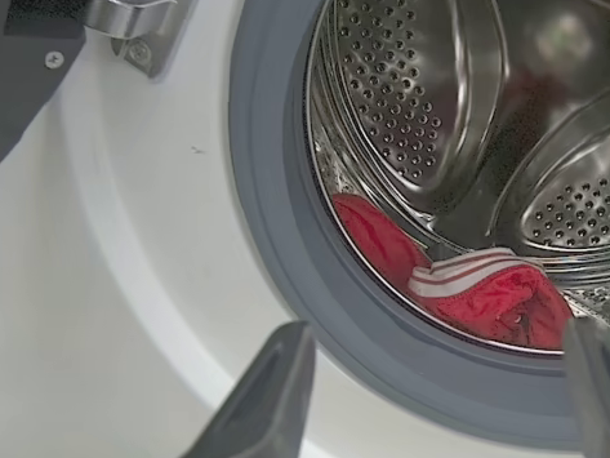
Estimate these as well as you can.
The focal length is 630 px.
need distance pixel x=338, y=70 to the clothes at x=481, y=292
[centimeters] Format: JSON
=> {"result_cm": 36.9}
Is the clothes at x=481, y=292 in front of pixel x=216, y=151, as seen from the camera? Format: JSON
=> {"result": false}
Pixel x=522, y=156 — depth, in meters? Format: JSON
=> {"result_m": 0.684}
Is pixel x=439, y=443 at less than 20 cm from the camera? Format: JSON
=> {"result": false}
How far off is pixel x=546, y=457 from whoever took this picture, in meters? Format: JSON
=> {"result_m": 0.369}
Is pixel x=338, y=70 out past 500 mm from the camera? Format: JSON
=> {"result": true}
